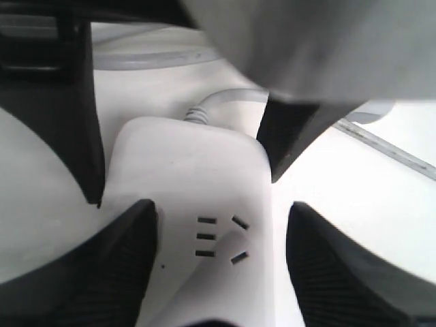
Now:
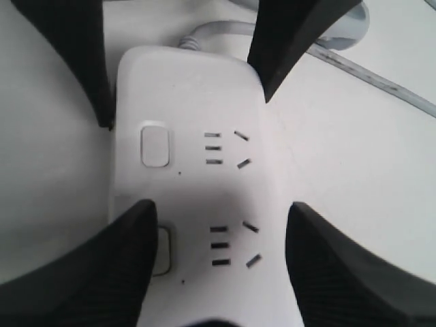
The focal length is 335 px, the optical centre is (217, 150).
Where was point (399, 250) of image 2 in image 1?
out of view
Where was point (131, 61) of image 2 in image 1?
[129, 134]
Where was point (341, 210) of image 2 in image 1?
hidden
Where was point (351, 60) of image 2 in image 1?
[374, 134]
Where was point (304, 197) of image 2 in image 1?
hidden
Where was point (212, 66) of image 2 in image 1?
[217, 142]
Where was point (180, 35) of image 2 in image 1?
[191, 100]
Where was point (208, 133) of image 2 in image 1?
[203, 218]
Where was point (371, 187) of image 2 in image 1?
hidden
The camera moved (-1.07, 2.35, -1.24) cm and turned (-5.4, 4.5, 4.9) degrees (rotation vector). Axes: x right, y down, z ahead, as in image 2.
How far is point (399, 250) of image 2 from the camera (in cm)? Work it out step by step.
Match in image 1: out of view, so can't triangulate
Depth ≈ 21.1 cm
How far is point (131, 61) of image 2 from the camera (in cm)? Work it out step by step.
Match in image 1: (129, 134)
Lens distortion: small
With the camera's turn undone = (129, 134) rotated by (5.4, -4.5, -4.9) degrees = (97, 110)
Disparity in y = 110 - 61 = 49 px
Pixels from centre = 110 - 150 = -40 px
Depth = (focal length * move down - pixels from centre * move ahead) / disparity = (335 * 2.35 - (-40) * (-1.24)) / 49 = (787.25 - 49.6) / 49 = 737.65 / 49 = 15.1 cm
